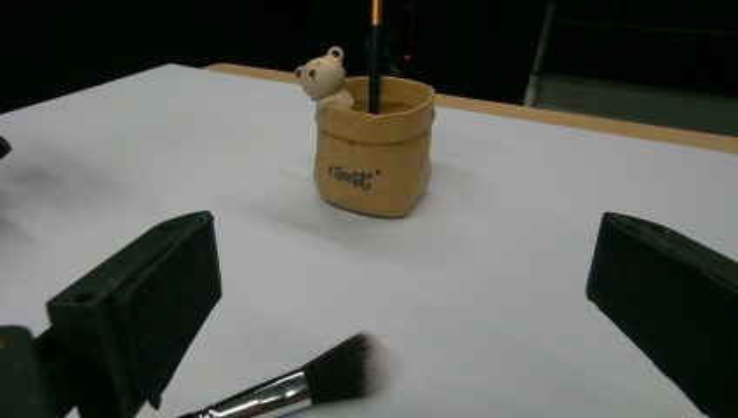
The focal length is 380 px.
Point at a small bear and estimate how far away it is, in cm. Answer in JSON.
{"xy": [321, 74], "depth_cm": 22.1}
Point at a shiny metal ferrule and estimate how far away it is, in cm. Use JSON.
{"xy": [275, 397], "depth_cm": 15.2}
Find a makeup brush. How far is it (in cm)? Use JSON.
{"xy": [340, 377], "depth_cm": 15.4}
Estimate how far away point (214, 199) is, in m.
0.292
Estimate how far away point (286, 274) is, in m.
0.223
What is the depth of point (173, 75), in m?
0.574
